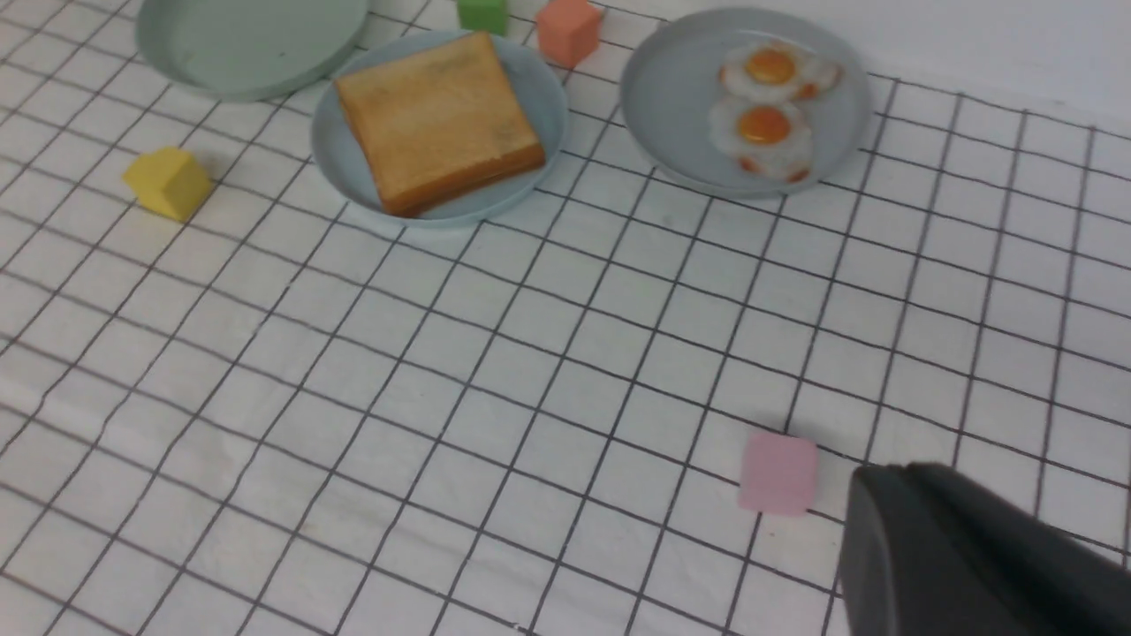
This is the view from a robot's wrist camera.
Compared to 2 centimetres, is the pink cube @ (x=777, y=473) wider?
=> Yes
